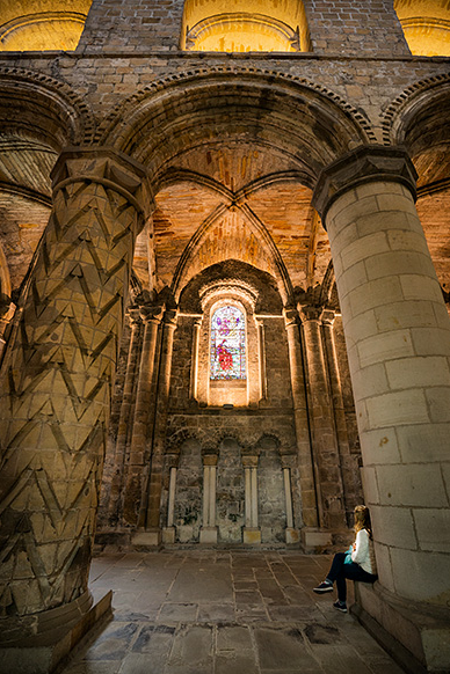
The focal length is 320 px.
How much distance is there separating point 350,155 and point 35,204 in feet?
21.5

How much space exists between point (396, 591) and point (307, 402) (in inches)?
207

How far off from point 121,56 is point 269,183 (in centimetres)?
345

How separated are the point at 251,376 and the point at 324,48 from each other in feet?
22.2

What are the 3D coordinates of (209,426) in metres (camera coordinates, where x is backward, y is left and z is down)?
(-7.75, 0.38, 2.18)

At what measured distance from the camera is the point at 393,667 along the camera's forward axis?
2.11m

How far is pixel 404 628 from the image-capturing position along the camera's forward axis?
213cm

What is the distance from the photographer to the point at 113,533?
20.5 ft

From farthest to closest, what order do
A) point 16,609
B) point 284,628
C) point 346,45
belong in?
point 346,45 → point 284,628 → point 16,609

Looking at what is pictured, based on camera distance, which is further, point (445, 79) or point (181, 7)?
point (181, 7)

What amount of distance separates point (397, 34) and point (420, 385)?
636 cm

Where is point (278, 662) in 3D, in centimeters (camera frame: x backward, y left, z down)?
(-219, -37, 224)

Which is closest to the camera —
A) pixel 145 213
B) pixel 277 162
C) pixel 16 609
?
pixel 16 609

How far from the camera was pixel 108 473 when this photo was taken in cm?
712

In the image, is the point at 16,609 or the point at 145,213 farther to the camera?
the point at 145,213

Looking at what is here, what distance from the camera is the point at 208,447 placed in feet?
24.6

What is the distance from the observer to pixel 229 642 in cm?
249

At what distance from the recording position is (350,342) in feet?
10.4

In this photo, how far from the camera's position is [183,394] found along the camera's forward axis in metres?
8.13

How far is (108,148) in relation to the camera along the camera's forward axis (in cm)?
387

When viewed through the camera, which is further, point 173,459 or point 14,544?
point 173,459

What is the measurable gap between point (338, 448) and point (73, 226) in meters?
6.70

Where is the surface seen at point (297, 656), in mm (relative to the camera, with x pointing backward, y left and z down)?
(-2277, -517, 2282)
